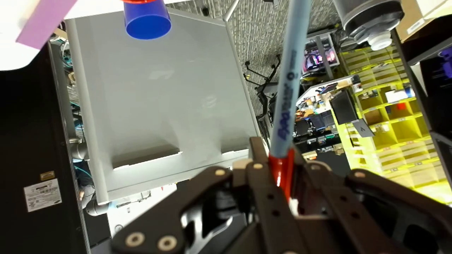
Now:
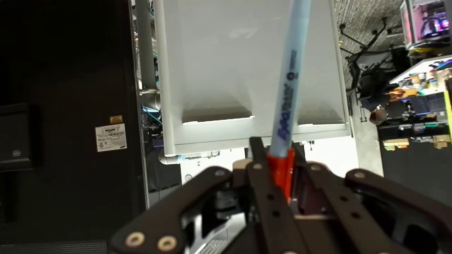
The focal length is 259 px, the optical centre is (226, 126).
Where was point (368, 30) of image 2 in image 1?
[268, 65]
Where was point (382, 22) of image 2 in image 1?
[277, 58]
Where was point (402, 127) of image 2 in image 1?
[309, 142]
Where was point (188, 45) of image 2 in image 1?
[110, 95]
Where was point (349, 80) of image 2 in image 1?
[261, 107]
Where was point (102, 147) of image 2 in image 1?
[33, 207]
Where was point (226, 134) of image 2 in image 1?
[158, 172]
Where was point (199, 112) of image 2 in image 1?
[129, 155]
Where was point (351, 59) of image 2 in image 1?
[259, 90]
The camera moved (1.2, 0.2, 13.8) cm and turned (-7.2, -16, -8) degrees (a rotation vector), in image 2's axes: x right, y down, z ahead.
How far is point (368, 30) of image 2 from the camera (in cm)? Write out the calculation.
In image 1: (268, 65)
Lens distortion: small
Corrected for the turn = (268, 65) rotated by (7.2, 16, 8) degrees = (363, 34)
Disparity in x = 363 − 368 = -5 px, too small to triangulate
Depth by eye ≈ 344.0 cm
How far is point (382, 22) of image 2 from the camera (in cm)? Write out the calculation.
In image 1: (277, 58)
Lens distortion: small
Corrected for the turn = (277, 58) rotated by (7.2, 16, 8) degrees = (376, 27)
Disparity in x = 376 − 382 = -6 px, too small to triangulate
Depth by eye ≈ 326.0 cm
